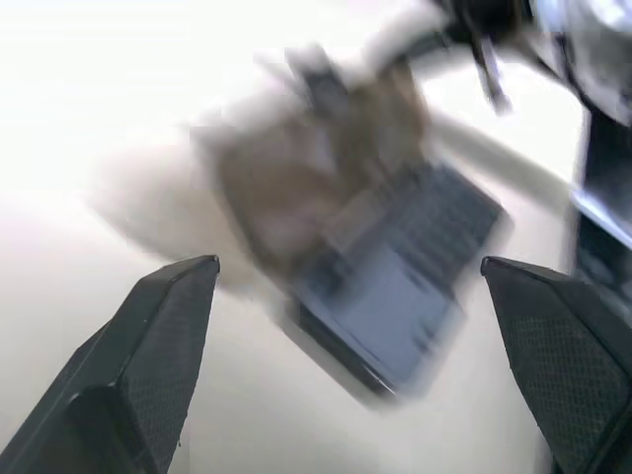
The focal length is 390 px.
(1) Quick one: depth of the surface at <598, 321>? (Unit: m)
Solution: 0.065
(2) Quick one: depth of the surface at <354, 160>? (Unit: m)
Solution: 0.286
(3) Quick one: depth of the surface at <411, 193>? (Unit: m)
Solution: 0.288
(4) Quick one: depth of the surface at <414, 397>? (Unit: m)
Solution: 0.204
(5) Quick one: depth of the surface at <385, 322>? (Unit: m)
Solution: 0.213
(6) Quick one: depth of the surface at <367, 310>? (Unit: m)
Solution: 0.213
